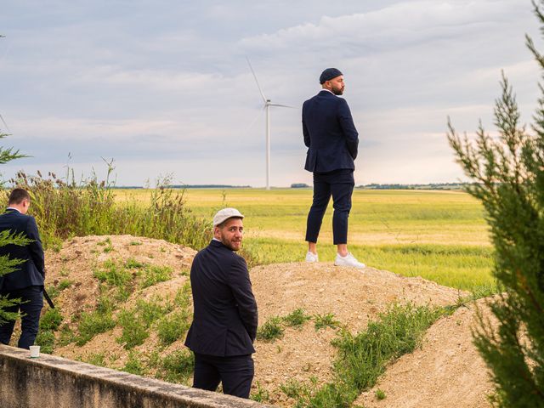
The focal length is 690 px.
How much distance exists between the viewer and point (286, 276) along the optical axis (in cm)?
995

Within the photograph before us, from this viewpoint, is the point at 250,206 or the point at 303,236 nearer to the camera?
the point at 303,236

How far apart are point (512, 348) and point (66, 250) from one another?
11.1 meters

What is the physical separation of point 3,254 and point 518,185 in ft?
22.3

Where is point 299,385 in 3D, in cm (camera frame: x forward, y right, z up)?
(714, 29, -188)

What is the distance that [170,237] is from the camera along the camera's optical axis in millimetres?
15664

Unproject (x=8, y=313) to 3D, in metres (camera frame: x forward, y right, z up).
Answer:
(7.85, -2.99, -1.24)

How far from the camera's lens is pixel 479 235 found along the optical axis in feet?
84.6

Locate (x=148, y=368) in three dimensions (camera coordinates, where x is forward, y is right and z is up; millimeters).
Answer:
(8312, -1489, -1980)

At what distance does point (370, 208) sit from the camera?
47531 millimetres

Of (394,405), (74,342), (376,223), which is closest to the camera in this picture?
(394,405)

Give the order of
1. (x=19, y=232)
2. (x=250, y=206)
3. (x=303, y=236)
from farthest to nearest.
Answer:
(x=250, y=206)
(x=303, y=236)
(x=19, y=232)

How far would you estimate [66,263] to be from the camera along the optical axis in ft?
41.1

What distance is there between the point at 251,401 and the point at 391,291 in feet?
14.7

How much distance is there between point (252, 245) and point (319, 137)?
8.08m

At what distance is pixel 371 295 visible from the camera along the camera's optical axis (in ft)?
29.6

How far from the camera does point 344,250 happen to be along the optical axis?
10.1 meters

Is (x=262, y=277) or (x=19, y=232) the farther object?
(x=262, y=277)

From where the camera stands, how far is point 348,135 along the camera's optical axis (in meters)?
9.51

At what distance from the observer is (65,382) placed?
20.4 ft

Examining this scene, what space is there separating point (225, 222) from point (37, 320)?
14.1 ft

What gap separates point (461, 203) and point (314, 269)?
43.2m

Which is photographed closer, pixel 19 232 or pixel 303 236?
pixel 19 232
